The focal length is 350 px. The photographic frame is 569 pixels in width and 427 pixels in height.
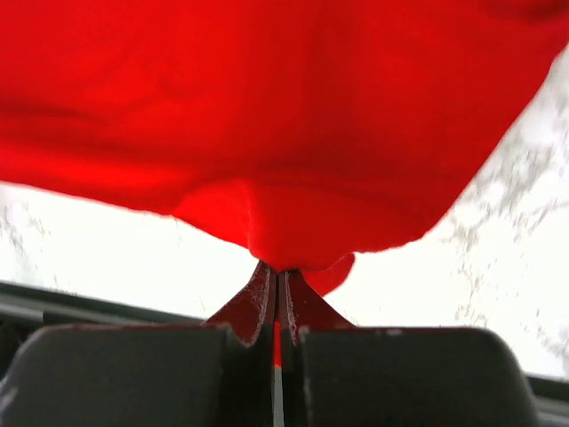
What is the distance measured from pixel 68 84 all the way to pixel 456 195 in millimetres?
337

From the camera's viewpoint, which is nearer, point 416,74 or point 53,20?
point 416,74

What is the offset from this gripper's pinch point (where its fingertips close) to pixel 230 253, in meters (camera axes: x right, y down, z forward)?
(-0.046, 0.015, 0.172)

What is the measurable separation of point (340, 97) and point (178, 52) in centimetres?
13.3

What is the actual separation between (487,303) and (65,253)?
41.2cm

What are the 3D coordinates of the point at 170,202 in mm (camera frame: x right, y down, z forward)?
(-101, -11, 313)

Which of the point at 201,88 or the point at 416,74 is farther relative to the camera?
the point at 201,88

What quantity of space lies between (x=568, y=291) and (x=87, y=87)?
0.425m

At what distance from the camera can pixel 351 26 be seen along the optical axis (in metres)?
0.237

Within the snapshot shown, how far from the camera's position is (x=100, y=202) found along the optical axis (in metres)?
0.335

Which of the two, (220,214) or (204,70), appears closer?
(204,70)

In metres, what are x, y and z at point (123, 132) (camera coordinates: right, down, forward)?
(-0.140, -0.072, 0.303)

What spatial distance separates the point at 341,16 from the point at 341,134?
3.15 inches

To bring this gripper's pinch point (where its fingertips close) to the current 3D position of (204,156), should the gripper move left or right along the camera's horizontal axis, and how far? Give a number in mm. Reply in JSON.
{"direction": "left", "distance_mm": 64}

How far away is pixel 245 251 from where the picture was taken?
0.317 m

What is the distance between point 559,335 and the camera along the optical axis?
0.273 metres

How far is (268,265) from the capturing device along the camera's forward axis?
0.129 m

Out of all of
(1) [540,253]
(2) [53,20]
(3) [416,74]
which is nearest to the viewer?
(3) [416,74]

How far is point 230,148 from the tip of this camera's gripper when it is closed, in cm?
16.1

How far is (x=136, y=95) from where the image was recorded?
11.50 inches

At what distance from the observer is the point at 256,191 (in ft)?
0.905

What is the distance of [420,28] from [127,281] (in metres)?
0.346

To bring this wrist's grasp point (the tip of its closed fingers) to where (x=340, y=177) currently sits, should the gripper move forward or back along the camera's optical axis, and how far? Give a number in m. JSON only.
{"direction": "forward", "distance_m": 0.122}

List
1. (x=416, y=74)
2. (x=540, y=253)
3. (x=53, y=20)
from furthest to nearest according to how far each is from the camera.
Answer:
(x=53, y=20) → (x=540, y=253) → (x=416, y=74)

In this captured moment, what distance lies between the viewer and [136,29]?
0.276m

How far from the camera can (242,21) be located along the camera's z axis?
254mm

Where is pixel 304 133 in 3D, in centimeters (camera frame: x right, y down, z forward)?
(1.7, -6.2, 26.9)
